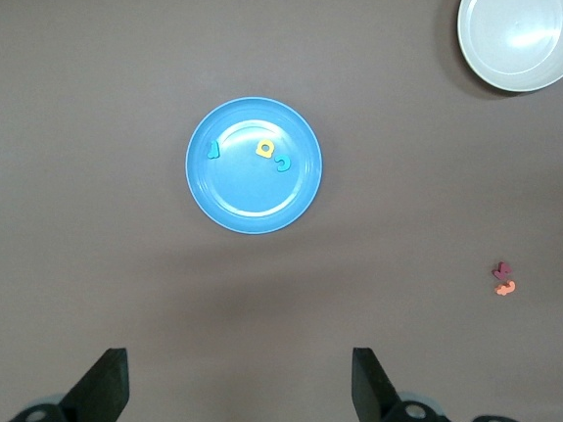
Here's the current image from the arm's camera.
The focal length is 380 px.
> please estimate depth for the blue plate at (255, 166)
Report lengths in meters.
Looks like 0.570 meters.
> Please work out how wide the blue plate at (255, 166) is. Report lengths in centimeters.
19.7 centimeters wide.
